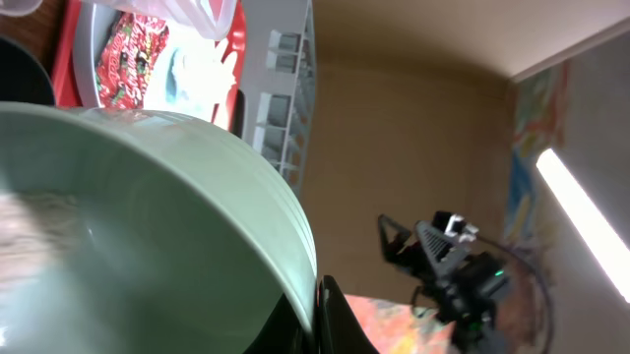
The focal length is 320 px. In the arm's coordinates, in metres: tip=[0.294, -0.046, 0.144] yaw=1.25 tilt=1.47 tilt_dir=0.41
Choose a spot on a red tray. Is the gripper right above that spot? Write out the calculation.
Red tray: pixel (64, 84)
Going straight down, the gripper lands at: (30, 240)
Offset right in the image ~ 0.082 m
Offset up in the image ~ -0.058 m, after correcting for the viewing angle (in raw pixels, the point is above the landing spot)
Image right, in the arm's axes = (cos(yaw), sin(yaw)) = (cos(1.25), sin(1.25)) = (0.315, 0.949)
Image up, in the arm's axes = (-sin(yaw), cos(yaw)) = (-0.949, 0.315)
Move = offset right * image right + offset up * image up = 0.082 * (0.315, 0.949) + (-0.058) * (-0.949, 0.315) = (0.081, 0.060) m
Target = tip + move = (0.294, -0.046) + (0.081, 0.060) = (0.375, 0.014) m
Length of the move = sqrt(0.081**2 + 0.060**2) = 0.101 m
Lined up (within 0.02 m)? 0.101 >= 0.02, so no
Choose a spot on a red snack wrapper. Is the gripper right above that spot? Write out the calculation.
Red snack wrapper: pixel (136, 43)
Going straight down, the gripper lands at: (30, 240)
Offset right in the image ~ 0.137 m
Offset up in the image ~ -0.087 m, after correcting for the viewing angle (in raw pixels, the point is above the landing spot)
Image right, in the arm's axes = (cos(yaw), sin(yaw)) = (cos(1.25), sin(1.25)) = (0.315, 0.949)
Image up, in the arm's axes = (-sin(yaw), cos(yaw)) = (-0.949, 0.315)
Move = offset right * image right + offset up * image up = 0.137 * (0.315, 0.949) + (-0.087) * (-0.949, 0.315) = (0.126, 0.103) m
Target = tip + move = (0.294, -0.046) + (0.126, 0.103) = (0.420, 0.057) m
Length of the move = sqrt(0.126**2 + 0.103**2) = 0.163 m
Lined up (within 0.02 m)? 0.163 >= 0.02, so no
